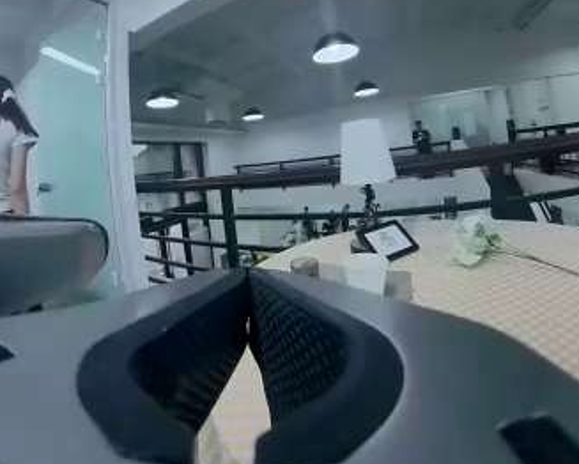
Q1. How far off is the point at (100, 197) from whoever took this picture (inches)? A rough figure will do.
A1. Looks like 56 inches.

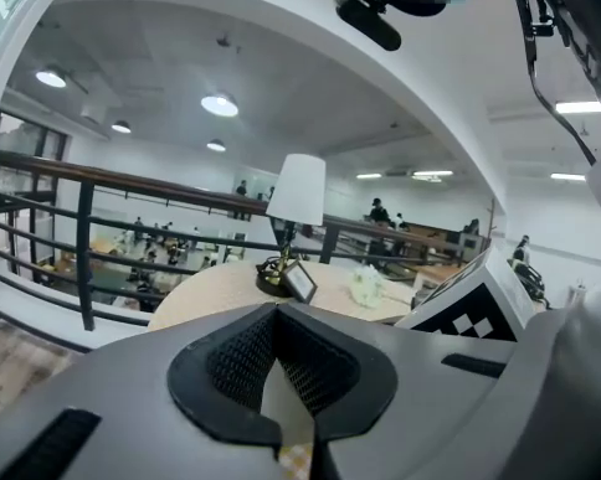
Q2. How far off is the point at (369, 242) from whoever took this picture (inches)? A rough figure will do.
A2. Looks like 160 inches.

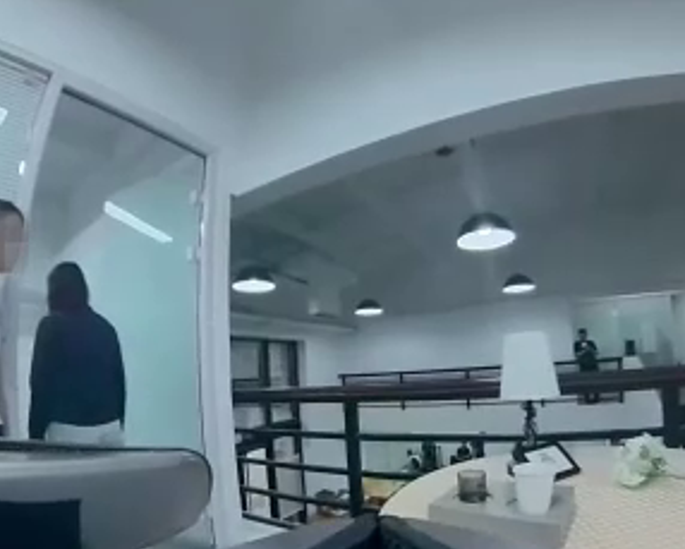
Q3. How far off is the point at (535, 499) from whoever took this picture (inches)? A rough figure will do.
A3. Looks like 18 inches.

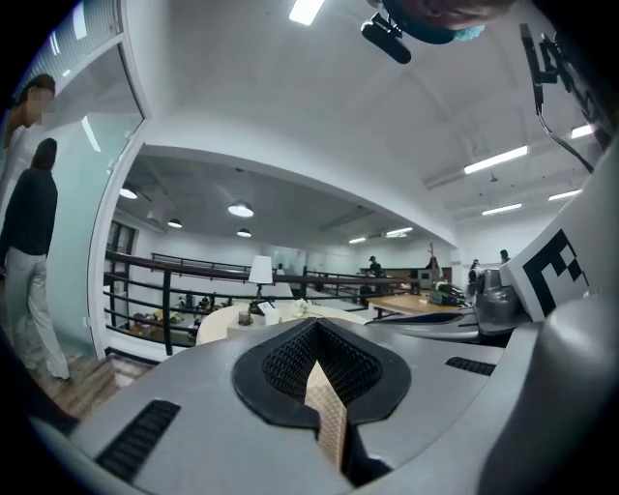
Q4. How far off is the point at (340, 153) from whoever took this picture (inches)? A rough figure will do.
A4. Looks like 76 inches.

